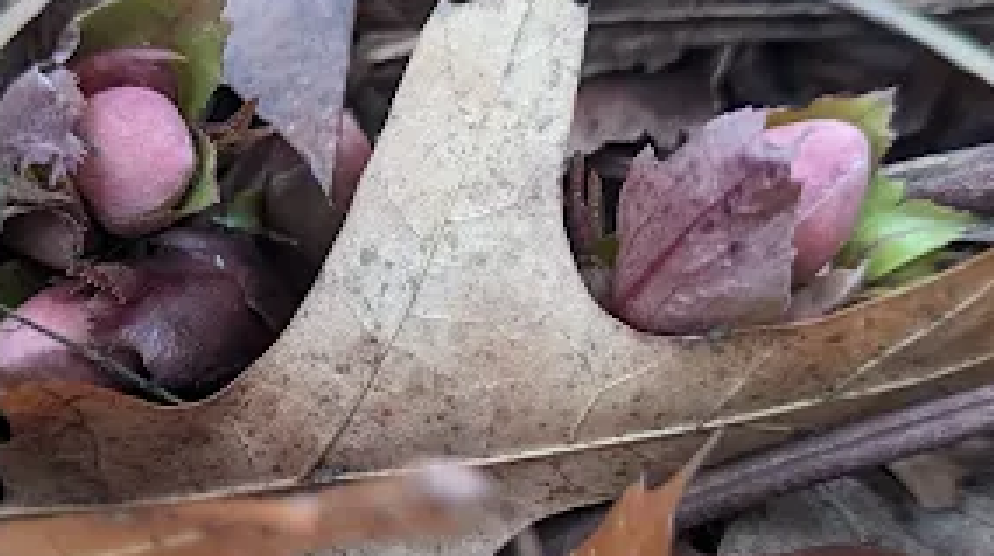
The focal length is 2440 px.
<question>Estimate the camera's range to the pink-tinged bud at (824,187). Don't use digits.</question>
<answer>Twenty-five centimetres.</answer>
